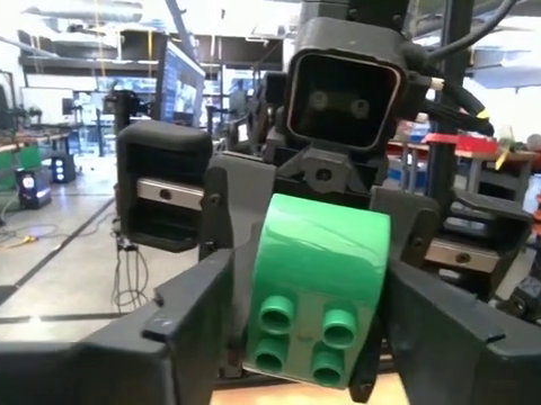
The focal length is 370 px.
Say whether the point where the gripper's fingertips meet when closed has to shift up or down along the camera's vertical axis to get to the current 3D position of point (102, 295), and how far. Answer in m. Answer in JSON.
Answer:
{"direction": "down", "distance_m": 0.635}

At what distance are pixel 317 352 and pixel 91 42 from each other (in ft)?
19.409

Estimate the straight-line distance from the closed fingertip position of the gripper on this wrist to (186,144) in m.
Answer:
0.088

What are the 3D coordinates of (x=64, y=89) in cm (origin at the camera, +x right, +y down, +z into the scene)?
(-276.2, -152.0, 491.6)

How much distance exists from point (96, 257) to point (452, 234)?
3.422 m

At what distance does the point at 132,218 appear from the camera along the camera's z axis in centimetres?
18.1

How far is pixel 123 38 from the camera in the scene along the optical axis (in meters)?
4.957

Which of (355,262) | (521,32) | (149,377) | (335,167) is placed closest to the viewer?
(149,377)

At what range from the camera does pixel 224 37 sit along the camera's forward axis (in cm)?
478.6

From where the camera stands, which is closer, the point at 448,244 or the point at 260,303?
the point at 260,303

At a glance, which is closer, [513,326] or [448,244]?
[513,326]

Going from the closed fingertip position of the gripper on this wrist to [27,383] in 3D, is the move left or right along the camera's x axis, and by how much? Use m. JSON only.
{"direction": "left", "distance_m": 0.036}

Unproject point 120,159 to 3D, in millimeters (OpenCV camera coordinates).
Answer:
(-68, -20, 166)

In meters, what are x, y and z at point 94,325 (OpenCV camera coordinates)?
(-1.076, 0.754, 2.220)

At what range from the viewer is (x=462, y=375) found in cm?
6.5

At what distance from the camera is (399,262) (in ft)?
0.307

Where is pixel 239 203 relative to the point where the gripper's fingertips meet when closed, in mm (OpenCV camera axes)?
(-24, -20, 38)

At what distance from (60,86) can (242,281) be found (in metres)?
5.768

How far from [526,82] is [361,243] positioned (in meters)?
5.677

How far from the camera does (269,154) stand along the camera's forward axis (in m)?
0.177

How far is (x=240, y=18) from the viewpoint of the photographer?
4728 mm

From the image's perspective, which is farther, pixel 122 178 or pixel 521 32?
pixel 521 32

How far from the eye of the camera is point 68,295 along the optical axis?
100.43 inches

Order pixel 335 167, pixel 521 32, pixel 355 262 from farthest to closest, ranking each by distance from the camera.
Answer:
1. pixel 521 32
2. pixel 335 167
3. pixel 355 262

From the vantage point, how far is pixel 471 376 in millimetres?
62

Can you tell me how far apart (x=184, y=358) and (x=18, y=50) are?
6169 mm

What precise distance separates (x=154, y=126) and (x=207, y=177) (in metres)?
0.042
